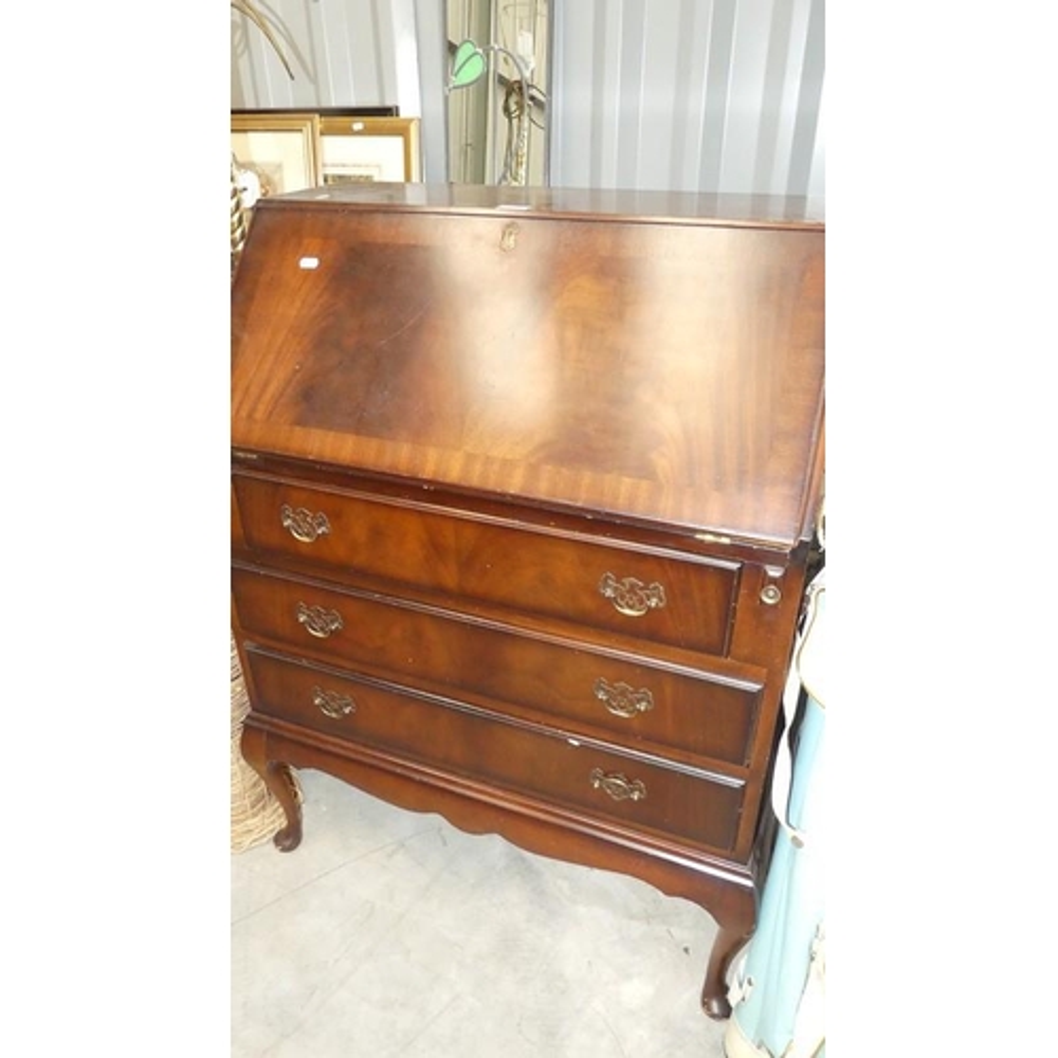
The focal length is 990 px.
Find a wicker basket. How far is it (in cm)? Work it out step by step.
Pixel: (248, 781)
Endpoints: (231, 640), (257, 843)
Size in pixels = √((257 − 231)² + (843 − 640)²) = 205 px
Real size ≈ 35.9 cm
Depth = focal length × real size / size in pixels = 990 × 35.9 / 205 = 173.4 cm
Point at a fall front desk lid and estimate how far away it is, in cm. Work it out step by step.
Pixel: (540, 350)
Endpoints: (235, 307), (819, 384)
Size in pixels = √((819 − 235)² + (384 − 307)²) = 589 px
Real size ≈ 69.8 cm
Depth = focal length × real size / size in pixels = 990 × 69.8 / 589 = 117.3 cm
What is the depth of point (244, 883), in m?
1.669
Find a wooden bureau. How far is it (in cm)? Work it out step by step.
Pixel: (530, 515)
Endpoints: (460, 191), (714, 1016)
Size in pixels = √((714 − 460)² + (1016 − 191)²) = 863 px
Real size ≈ 105.9 cm
Depth = focal length × real size / size in pixels = 990 × 105.9 / 863 = 121.5 cm
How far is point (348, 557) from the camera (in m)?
1.293
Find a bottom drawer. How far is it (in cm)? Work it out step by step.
Pixel: (498, 750)
Endpoints: (252, 678), (735, 822)
Size in pixels = √((735 − 252)² + (822 − 678)²) = 504 px
Real size ≈ 67.7 cm
Depth = focal length × real size / size in pixels = 990 × 67.7 / 504 = 133.0 cm
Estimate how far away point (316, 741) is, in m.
1.478
